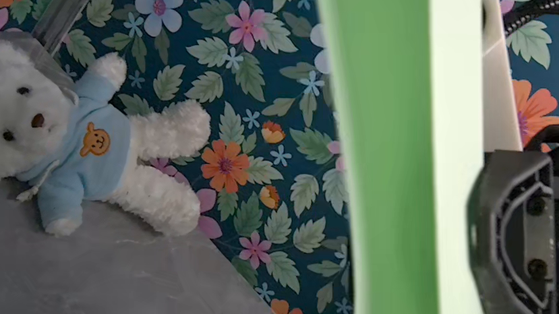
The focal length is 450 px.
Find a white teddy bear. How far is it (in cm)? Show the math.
Location: (42, 134)
Opposite edges: (60, 235), (79, 79)
Apparent size = sqrt((79 - 60)^2 + (235 - 79)^2) = 157 px
Real size ≈ 18.3 cm
Depth = focal length * real size / apparent size = 450 * 18.3 / 157 = 52.5 cm
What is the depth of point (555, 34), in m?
0.59
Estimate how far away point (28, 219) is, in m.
0.51
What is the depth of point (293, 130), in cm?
72.5
